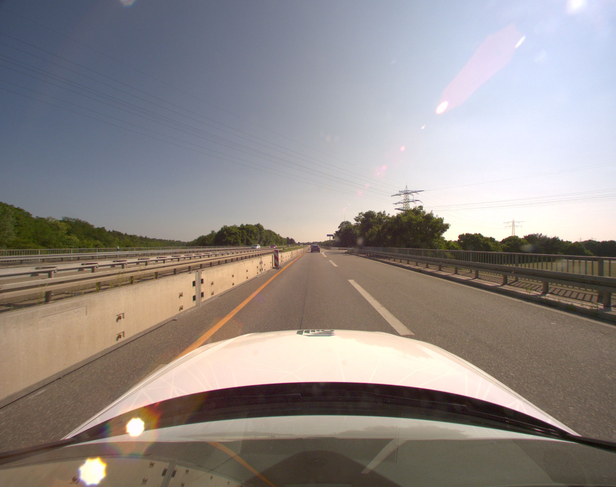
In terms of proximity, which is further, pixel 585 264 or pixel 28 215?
pixel 28 215

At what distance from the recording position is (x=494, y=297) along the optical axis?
6213 millimetres

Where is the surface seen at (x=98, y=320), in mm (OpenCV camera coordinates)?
(-2935, 1068, 3172)

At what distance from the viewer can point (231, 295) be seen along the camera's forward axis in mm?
7125

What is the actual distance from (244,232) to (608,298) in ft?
259

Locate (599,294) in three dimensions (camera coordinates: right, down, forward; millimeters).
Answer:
(7397, 1327, 5928)

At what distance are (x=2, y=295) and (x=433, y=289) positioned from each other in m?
10.6

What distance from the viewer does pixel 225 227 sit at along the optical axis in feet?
258

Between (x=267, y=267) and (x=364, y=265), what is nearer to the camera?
(x=267, y=267)

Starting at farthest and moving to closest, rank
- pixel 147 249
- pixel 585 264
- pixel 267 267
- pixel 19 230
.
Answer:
1. pixel 19 230
2. pixel 147 249
3. pixel 267 267
4. pixel 585 264

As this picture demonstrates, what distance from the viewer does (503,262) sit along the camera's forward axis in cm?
893

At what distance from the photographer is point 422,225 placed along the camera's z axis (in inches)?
1010

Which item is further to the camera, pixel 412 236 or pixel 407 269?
pixel 412 236

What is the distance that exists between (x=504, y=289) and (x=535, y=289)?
868 millimetres

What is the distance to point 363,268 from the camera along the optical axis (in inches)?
546

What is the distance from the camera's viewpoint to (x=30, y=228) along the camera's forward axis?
2394 inches

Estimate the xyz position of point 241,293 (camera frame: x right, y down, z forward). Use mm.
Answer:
(-2203, 1586, 7168)

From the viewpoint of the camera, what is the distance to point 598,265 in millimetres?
5979

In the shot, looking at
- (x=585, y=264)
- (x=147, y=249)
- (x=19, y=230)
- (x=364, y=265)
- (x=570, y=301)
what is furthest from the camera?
(x=19, y=230)

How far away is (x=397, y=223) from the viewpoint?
2836cm

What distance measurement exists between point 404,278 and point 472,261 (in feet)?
12.1

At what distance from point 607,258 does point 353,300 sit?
21.1 ft

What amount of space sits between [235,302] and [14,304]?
5.19 m
